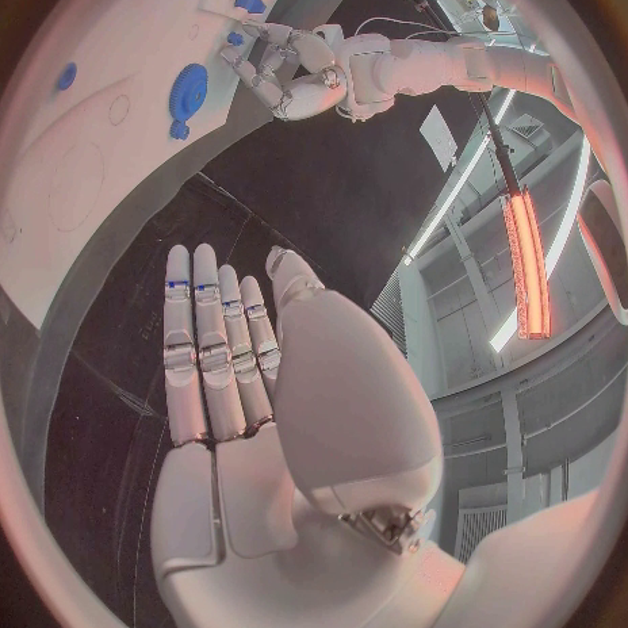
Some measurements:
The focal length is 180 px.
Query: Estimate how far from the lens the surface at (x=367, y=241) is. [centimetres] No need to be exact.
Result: 102 cm
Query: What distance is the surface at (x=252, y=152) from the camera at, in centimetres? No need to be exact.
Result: 72 cm
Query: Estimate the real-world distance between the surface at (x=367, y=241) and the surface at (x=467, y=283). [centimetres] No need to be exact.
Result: 253 cm
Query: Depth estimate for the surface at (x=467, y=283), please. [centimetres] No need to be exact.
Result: 232 cm
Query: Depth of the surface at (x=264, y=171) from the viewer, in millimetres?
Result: 774 mm
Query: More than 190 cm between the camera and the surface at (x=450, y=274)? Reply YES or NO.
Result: YES
